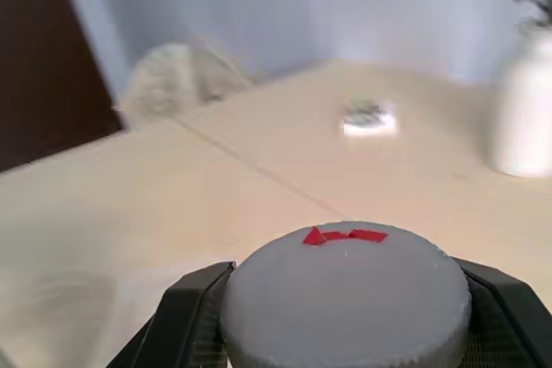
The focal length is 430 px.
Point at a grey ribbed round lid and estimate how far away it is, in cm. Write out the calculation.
Location: (344, 323)
Opposite edges: (221, 318), (468, 318)
Size in the image = 468 - 221 = 247 px
Real size ≈ 4.5 cm
Depth = focal length × real size / size in the image = 430 × 4.5 / 247 = 7.8 cm
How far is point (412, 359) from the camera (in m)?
0.067
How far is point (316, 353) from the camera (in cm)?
7.0
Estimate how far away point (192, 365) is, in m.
0.066
